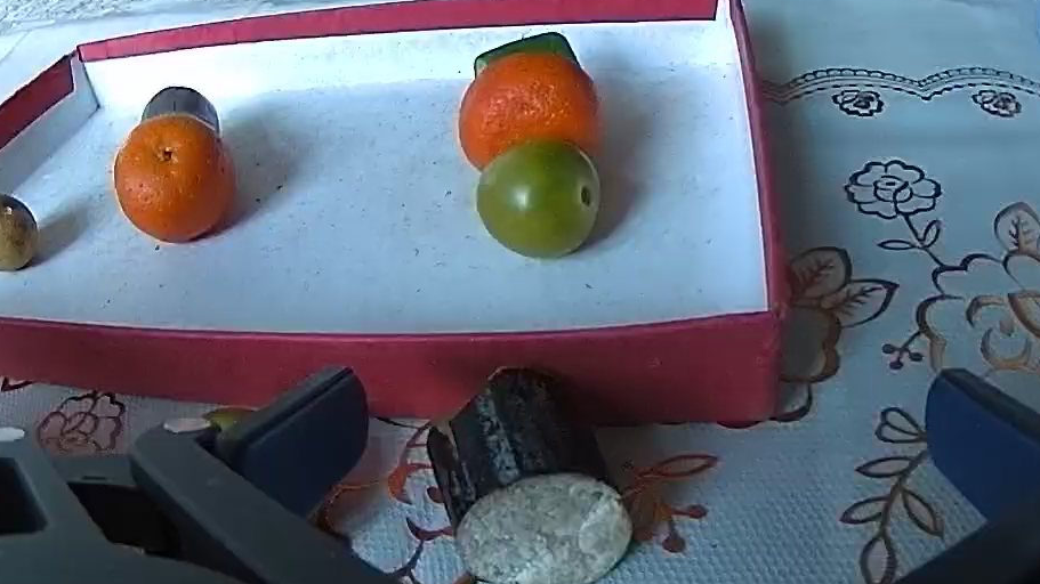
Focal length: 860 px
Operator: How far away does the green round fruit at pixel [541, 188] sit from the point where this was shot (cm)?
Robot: about 22.6 centimeters
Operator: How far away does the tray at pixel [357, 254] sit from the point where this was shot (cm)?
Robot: about 24.9 centimeters
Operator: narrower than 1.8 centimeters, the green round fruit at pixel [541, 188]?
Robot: no
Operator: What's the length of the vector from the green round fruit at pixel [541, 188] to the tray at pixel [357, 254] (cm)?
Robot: about 6.7 centimeters
